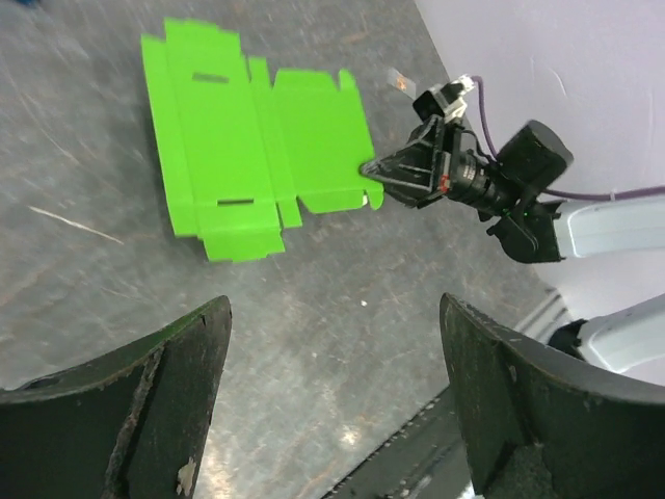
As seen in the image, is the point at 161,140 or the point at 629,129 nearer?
the point at 161,140

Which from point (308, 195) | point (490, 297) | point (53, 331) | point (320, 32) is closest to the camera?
point (53, 331)

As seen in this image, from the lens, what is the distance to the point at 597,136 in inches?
27.99

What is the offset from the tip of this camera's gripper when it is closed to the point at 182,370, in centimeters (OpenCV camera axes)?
(-3.7, 1.1, -4.7)

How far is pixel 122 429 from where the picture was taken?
74mm

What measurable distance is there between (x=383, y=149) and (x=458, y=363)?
530 millimetres

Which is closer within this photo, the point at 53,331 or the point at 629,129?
the point at 53,331

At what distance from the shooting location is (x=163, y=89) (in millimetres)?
345

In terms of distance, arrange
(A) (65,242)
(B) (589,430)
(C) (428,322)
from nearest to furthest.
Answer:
(B) (589,430), (A) (65,242), (C) (428,322)

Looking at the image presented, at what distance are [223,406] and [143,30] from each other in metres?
0.390

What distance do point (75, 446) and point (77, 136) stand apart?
1.216 ft

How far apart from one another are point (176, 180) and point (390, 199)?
332 mm

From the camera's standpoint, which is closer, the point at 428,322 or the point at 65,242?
the point at 65,242

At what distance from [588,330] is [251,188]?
44.9 centimetres

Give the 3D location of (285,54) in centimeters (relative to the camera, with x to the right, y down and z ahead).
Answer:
(-7.3, -26.4, 54.7)

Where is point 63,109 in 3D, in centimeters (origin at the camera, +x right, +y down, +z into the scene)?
(-24.1, -12.3, 35.3)

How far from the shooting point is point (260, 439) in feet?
1.223

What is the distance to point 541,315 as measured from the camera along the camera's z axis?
761mm

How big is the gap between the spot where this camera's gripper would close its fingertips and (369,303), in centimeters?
36.2

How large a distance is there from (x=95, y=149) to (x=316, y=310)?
0.870 ft

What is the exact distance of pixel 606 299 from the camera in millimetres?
780

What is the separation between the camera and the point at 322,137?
0.422 meters

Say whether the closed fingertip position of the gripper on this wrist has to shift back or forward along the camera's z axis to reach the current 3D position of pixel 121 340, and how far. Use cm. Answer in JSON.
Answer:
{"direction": "forward", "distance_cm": 17.9}

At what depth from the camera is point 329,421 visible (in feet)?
1.385

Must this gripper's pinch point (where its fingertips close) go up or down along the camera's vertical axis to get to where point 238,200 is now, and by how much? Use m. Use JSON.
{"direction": "up", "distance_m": 0.064}

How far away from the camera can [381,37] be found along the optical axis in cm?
71.3

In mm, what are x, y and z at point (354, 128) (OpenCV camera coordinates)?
(17, -133, 444)
